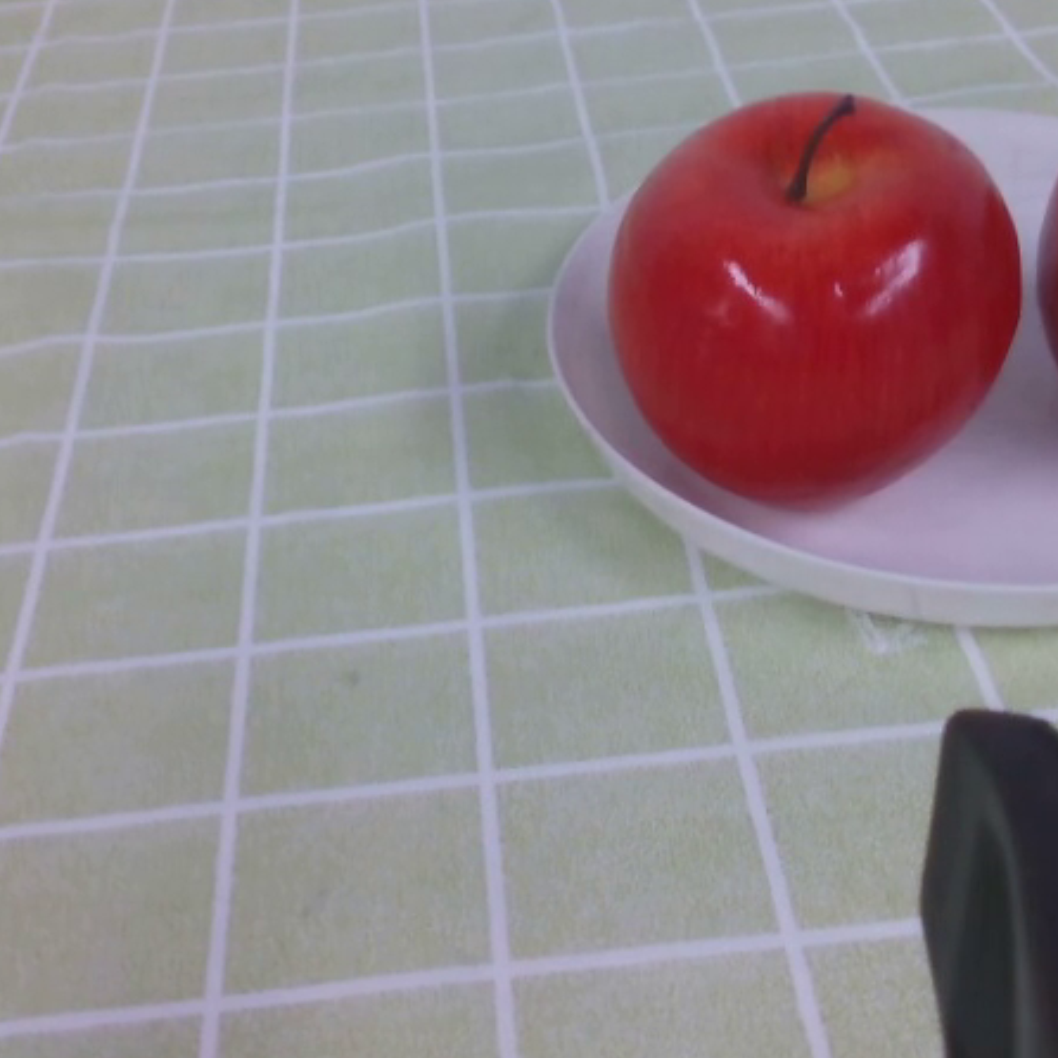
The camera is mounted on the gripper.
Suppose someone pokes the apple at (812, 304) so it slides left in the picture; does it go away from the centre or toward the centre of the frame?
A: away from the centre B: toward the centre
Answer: B
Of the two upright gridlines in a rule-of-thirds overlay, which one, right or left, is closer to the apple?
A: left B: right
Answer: B
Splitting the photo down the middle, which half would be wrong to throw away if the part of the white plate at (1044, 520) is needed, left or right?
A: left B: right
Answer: B
